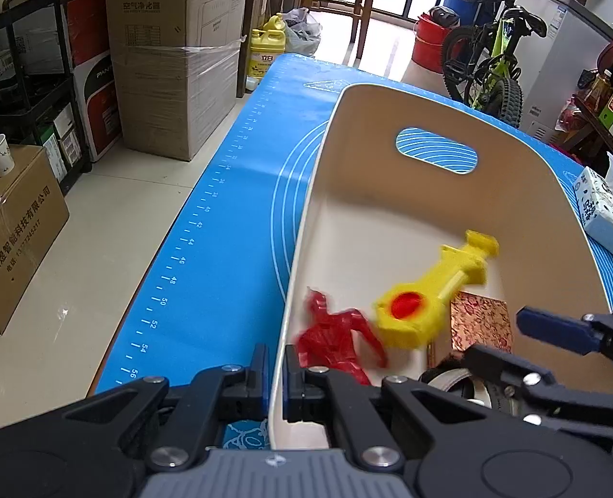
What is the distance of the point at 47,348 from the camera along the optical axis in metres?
0.590

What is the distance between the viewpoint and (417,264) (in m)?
0.312

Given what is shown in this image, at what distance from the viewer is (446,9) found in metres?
1.667

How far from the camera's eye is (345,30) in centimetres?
208.2

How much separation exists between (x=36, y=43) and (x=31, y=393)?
0.848m

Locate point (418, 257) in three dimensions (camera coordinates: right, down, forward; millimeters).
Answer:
(103, 7, 317)

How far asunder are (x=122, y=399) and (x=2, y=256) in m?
0.766

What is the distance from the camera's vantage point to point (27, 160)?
605mm

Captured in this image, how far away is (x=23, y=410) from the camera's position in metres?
0.495

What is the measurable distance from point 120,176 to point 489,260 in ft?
3.200

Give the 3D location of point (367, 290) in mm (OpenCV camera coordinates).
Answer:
(49, 33, 284)

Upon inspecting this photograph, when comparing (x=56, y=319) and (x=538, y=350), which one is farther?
(x=56, y=319)

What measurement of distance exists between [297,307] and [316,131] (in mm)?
248

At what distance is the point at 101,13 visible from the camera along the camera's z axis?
672 millimetres

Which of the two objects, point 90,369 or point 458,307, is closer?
point 458,307

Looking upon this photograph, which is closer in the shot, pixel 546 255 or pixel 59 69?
pixel 546 255

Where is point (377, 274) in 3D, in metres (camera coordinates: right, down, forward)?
(0.059, 0.021, 0.295)

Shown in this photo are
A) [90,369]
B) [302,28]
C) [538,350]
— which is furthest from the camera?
[302,28]

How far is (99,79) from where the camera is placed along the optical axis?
79.8 cm

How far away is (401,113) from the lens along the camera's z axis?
11.17 inches

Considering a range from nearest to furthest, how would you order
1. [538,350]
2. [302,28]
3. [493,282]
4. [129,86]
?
[538,350] < [493,282] < [129,86] < [302,28]

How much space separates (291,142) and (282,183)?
73 mm

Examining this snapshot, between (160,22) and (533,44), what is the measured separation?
4.776ft
